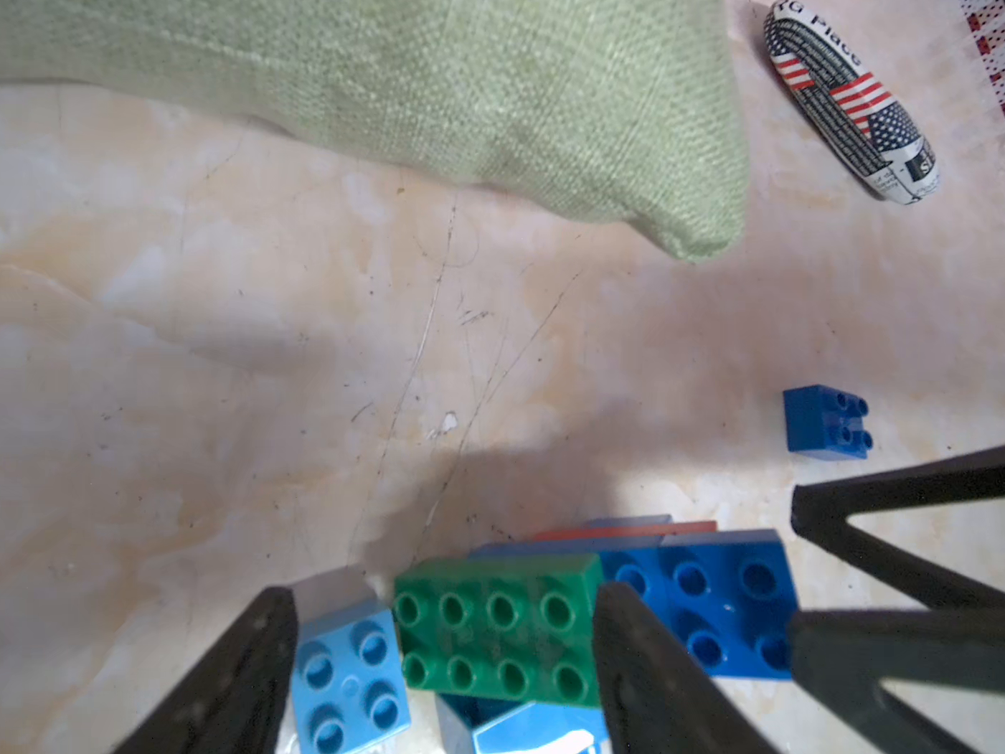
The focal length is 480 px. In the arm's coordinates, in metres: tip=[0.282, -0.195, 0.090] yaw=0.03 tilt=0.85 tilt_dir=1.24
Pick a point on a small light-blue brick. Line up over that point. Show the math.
Small light-blue brick: at (346, 671)
Spot straight below the gripper: (357, 565)
Offset right in the image ~ -0.006 m
Offset up in the image ~ -0.025 m
Image right, in the arm's axes = (cos(yaw), sin(yaw)) = (cos(0.03), sin(0.03)) = (1.000, 0.030)
Image up, in the arm's axes = (-sin(yaw), cos(yaw)) = (-0.030, 1.000)
Move = offset right * image right + offset up * image up = -0.006 * (1.000, 0.030) + (-0.025) * (-0.030, 1.000) = (-0.005, -0.025) m
New position = tip + move = (0.282, -0.195) + (-0.005, -0.025) = (0.277, -0.220) m
Distance to move = sqrt((-0.005)**2 + (-0.025)**2) = 0.025 m
Lined up already (within 0.02 m)? 0.025 >= 0.02, so no
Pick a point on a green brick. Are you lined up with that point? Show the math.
Green brick: at (495, 620)
Spot straight below the gripper: (357, 565)
Offset right in the image ~ 0.030 m
Offset up in the image ~ -0.011 m
Image right, in the arm's axes = (cos(yaw), sin(yaw)) = (cos(0.03), sin(0.03)) = (1.000, 0.030)
Image up, in the arm's axes = (-sin(yaw), cos(yaw)) = (-0.030, 1.000)
Move = offset right * image right + offset up * image up = 0.030 * (1.000, 0.030) + (-0.011) * (-0.030, 1.000) = (0.030, -0.010) m
New position = tip + move = (0.282, -0.195) + (0.030, -0.010) = (0.312, -0.205) m
Distance to move = sqrt(0.030**2 + (-0.010)**2) = 0.032 m
Lined up (within 0.02 m)? 0.032 >= 0.02, so no
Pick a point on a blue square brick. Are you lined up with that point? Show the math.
Blue square brick: at (825, 414)
Spot straight below the gripper: (357, 565)
Offset right in the image ~ 0.229 m
Offset up in the image ~ 0.057 m
Image right, in the arm's axes = (cos(yaw), sin(yaw)) = (cos(0.03), sin(0.03)) = (1.000, 0.030)
Image up, in the arm's axes = (-sin(yaw), cos(yaw)) = (-0.030, 1.000)
Move = offset right * image right + offset up * image up = 0.229 * (1.000, 0.030) + 0.057 * (-0.030, 1.000) = (0.227, 0.064) m
New position = tip + move = (0.282, -0.195) + (0.227, 0.064) = (0.509, -0.131) m
Distance to move = sqrt(0.227**2 + 0.064**2) = 0.236 m
Lined up (within 0.02 m)? 0.236 >= 0.02, so no
